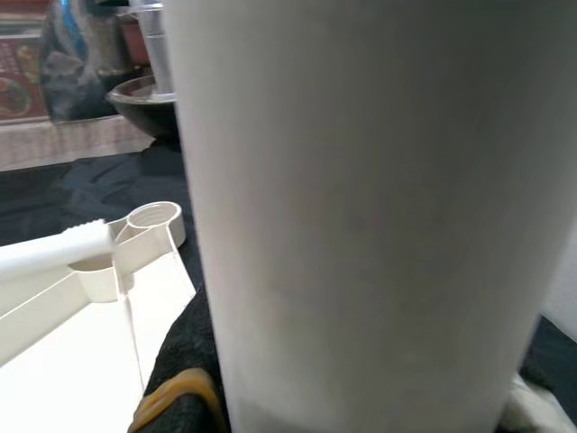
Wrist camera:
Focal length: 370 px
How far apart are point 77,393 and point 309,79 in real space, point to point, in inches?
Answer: roughly 10.7 inches
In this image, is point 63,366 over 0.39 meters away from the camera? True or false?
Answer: false
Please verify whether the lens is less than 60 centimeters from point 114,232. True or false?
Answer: true
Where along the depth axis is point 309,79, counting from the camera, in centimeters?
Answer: Close to 4.0 centimeters.
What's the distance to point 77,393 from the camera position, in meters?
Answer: I'd estimate 0.235 meters.
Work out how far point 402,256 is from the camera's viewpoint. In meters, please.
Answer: Roughly 0.047 meters from the viewpoint.
